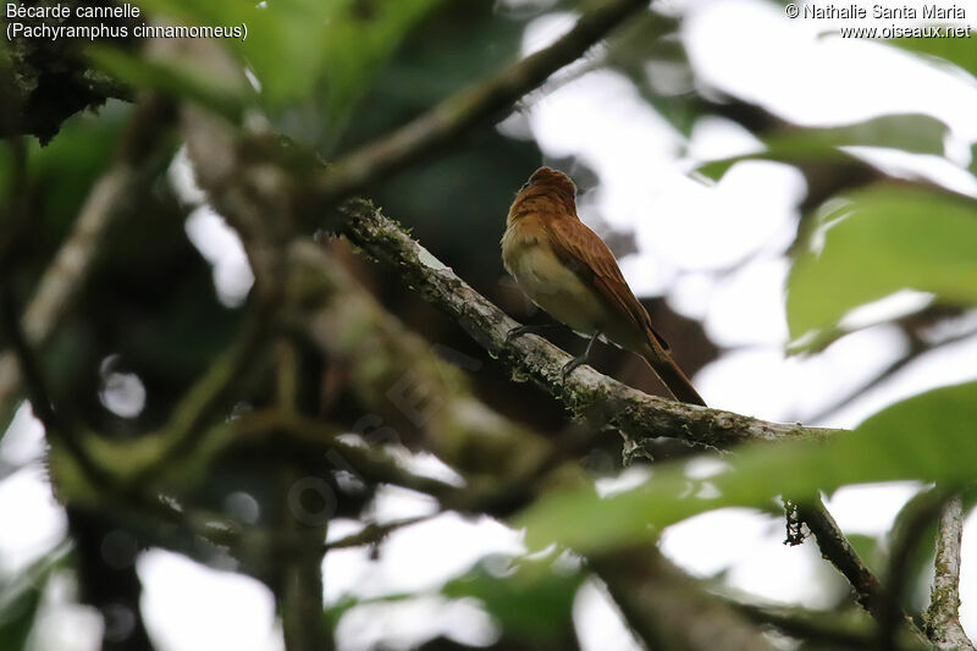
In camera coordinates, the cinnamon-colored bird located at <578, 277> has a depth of 75.4 centimetres.
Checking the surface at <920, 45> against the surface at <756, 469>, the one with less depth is the surface at <756, 469>.
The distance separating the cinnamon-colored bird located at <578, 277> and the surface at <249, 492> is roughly 18.9 centimetres.
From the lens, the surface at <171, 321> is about 73.9 centimetres away.
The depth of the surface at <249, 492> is 74.7 centimetres.
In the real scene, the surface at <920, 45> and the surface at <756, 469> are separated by 14.5 centimetres, point to point.
